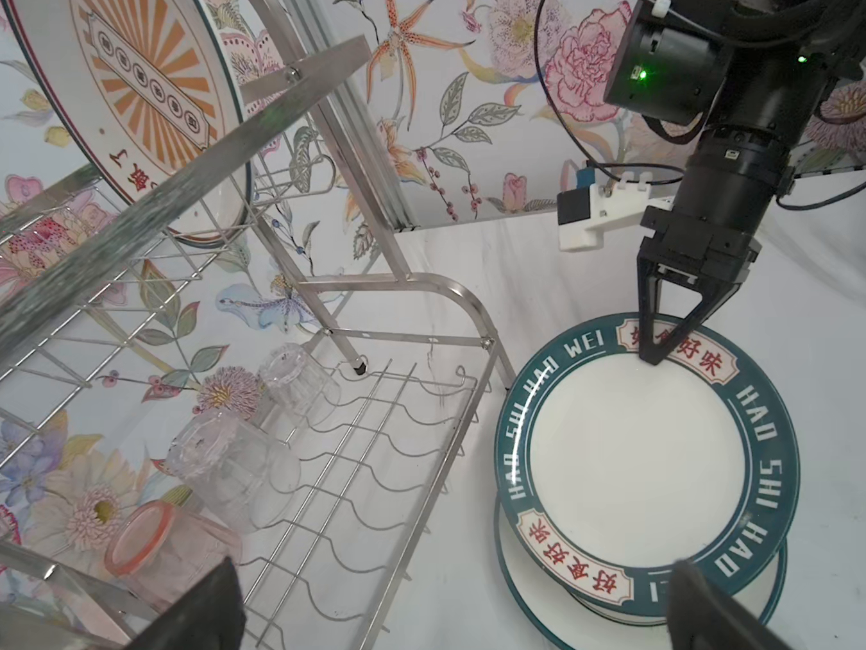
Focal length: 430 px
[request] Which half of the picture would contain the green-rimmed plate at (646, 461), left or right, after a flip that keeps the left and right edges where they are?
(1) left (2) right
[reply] (2) right
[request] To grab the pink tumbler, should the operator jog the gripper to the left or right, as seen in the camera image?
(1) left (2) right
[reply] (1) left
